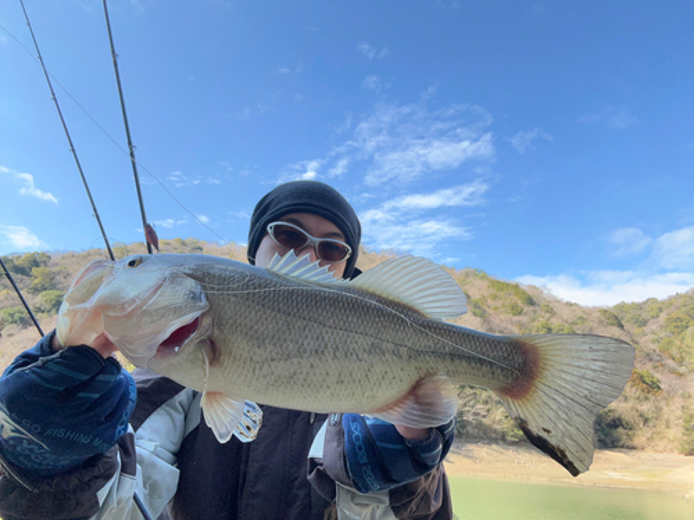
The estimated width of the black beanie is 7.1 in.
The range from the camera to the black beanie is 26.1 in.
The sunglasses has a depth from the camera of 24.5 in.
